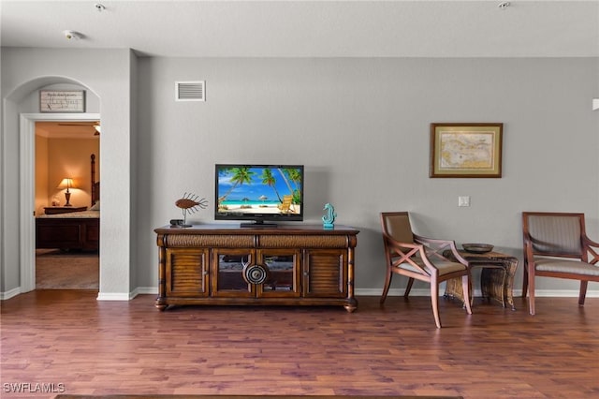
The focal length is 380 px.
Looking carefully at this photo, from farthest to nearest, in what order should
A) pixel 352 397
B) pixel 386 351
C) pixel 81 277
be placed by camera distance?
1. pixel 81 277
2. pixel 386 351
3. pixel 352 397

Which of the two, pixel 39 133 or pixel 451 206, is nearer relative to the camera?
pixel 451 206

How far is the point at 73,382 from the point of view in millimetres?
2213

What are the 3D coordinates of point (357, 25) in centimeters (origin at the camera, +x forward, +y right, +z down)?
(337, 52, -156)

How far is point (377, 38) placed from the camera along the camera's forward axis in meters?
3.63

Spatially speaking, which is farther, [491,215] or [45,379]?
[491,215]

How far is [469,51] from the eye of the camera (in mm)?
3943

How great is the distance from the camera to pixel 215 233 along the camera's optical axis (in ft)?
11.6

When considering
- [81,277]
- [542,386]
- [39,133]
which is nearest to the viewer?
[542,386]

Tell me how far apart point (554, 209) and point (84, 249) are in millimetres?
6919

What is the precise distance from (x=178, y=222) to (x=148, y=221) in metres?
0.56

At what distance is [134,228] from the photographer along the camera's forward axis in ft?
13.2

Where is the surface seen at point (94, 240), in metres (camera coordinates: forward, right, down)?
(6.40, -3.49, 0.69)

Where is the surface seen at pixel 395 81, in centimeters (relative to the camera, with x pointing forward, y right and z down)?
(411, 105, -129)

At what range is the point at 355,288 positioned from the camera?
13.6ft

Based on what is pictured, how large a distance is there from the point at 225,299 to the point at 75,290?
76.2 inches

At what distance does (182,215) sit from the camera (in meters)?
4.12

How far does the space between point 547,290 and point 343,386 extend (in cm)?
316

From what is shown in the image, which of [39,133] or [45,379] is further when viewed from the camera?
[39,133]

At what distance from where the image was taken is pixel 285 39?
3656 mm

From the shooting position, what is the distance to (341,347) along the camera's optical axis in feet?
8.98

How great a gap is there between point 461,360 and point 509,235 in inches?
83.0

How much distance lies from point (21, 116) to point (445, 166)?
463cm
